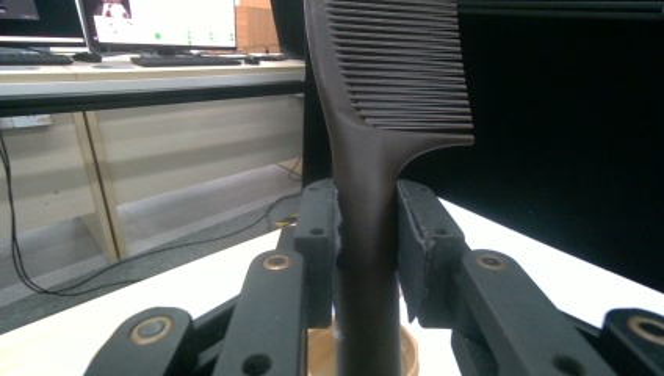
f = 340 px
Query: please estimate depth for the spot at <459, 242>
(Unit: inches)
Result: Roughly 3.0 in from the viewpoint.
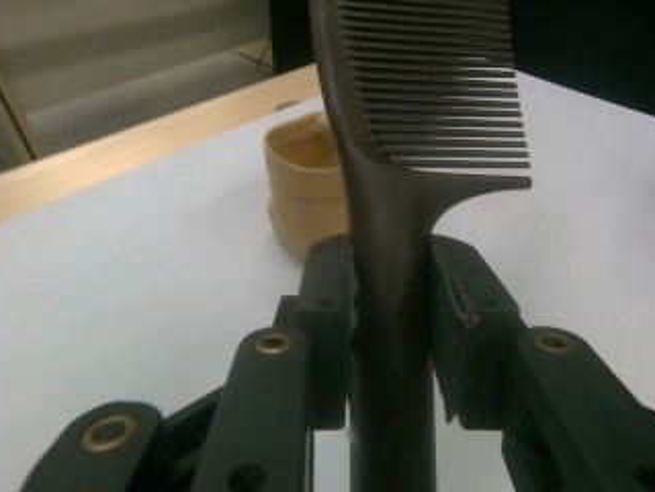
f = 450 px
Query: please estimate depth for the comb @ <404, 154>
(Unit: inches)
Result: Roughly 3.6 in from the viewpoint.
